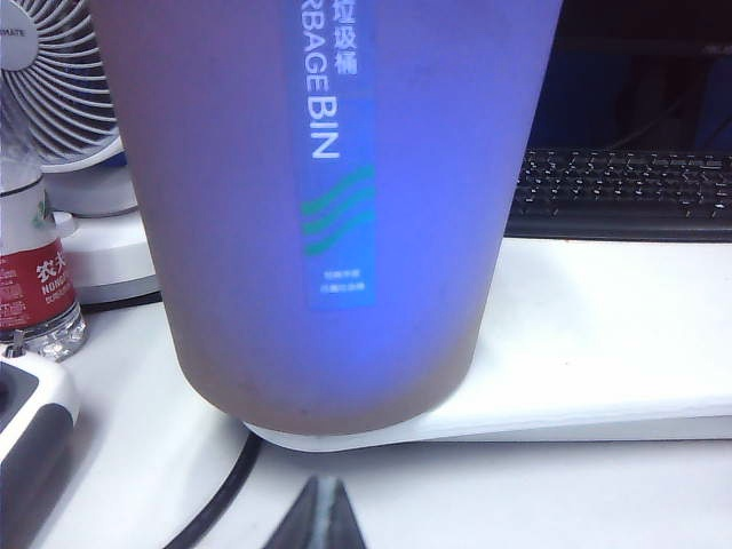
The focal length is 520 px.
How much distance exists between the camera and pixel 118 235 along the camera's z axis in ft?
1.361

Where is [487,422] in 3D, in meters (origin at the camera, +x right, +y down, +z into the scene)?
(0.054, 0.071, 0.251)

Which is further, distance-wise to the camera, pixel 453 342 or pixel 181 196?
pixel 453 342

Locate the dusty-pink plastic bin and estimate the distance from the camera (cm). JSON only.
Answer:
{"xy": [343, 205], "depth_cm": 17.2}

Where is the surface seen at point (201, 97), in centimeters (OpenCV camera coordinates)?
(-5.3, -5.4, 15.8)

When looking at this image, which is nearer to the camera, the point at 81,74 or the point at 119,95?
the point at 119,95

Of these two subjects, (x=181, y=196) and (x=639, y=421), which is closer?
(x=181, y=196)

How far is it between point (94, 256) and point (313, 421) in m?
0.262

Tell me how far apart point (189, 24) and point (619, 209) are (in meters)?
0.376

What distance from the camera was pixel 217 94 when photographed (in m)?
0.156

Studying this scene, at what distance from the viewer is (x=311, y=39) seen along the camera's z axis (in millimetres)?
141

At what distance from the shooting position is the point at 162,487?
0.271 meters

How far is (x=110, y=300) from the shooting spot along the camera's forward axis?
0.413m

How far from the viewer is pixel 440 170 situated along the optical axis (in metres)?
0.177

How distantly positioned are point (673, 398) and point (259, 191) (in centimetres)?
22.9

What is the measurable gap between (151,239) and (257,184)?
0.075 meters

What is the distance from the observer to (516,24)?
0.164 meters

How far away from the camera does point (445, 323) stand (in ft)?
0.728
